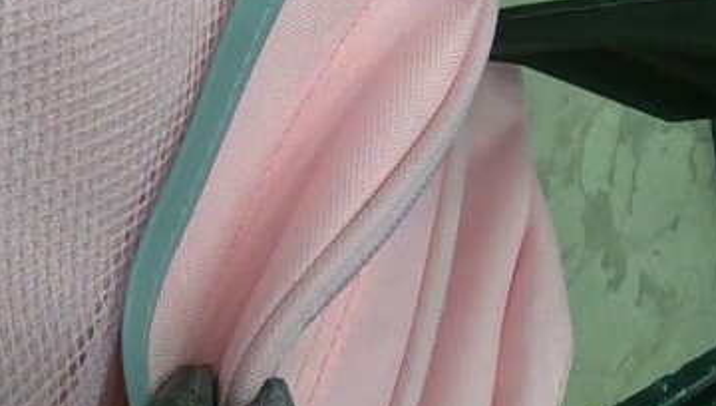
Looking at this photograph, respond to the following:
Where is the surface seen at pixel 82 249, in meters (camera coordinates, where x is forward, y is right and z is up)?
(0.121, -0.040, -0.007)

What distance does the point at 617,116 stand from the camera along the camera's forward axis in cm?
40.2

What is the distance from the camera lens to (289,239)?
5.47 inches

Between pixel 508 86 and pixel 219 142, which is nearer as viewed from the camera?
pixel 219 142

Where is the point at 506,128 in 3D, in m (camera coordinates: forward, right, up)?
(0.200, 0.033, 0.017)

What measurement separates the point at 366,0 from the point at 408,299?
0.06m

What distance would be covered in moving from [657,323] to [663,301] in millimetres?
12

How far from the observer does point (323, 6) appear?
0.475 ft

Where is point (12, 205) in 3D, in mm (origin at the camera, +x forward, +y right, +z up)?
(112, -47, 0)

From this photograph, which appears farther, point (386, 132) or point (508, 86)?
point (508, 86)

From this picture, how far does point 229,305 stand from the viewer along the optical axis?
13.8 centimetres

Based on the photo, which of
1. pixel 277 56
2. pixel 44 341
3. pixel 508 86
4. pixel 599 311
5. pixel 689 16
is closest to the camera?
pixel 44 341

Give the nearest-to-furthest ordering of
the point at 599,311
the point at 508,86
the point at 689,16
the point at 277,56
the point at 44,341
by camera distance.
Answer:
the point at 44,341 → the point at 277,56 → the point at 689,16 → the point at 508,86 → the point at 599,311

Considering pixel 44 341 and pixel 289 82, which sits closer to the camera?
pixel 44 341

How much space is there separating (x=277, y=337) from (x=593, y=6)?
0.09 m

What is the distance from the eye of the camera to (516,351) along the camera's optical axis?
202mm

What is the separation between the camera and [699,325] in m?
0.46

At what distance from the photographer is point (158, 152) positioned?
5.12 inches

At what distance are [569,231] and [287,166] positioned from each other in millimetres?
253

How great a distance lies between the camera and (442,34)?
156 mm

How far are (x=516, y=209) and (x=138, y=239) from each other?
3.87 inches

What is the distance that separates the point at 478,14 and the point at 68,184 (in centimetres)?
8.1

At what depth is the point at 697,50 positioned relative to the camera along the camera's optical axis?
0.16m
